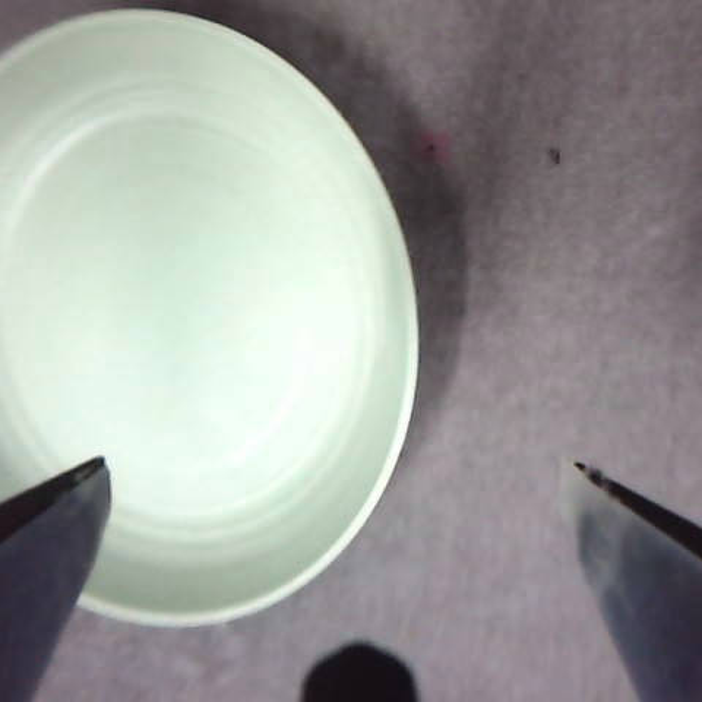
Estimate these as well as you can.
left or right from the fingertips to the green plate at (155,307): left
the green plate depth along approach from the jaw tips: 11.7cm
